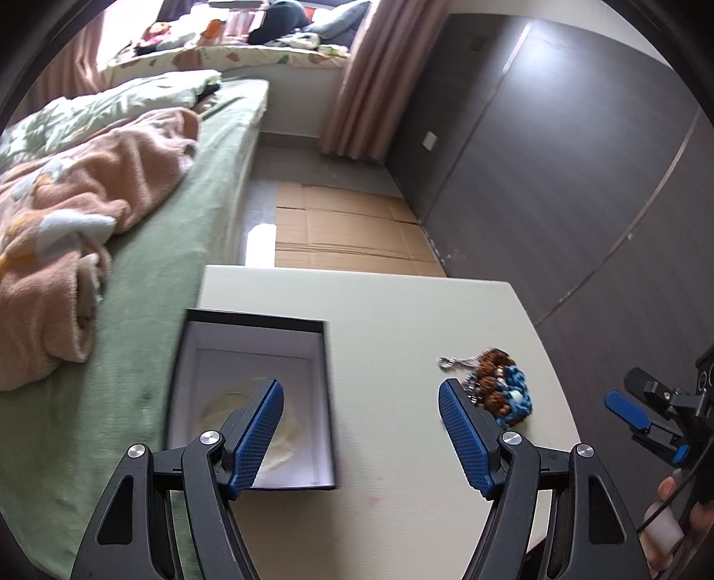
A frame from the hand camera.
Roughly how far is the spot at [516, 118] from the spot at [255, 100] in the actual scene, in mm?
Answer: Approximately 924 mm.
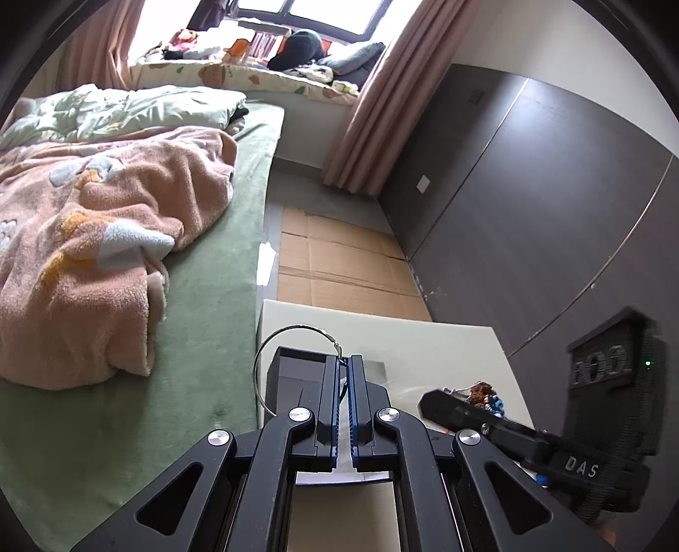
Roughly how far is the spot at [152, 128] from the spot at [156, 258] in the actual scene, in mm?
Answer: Approximately 499 mm.
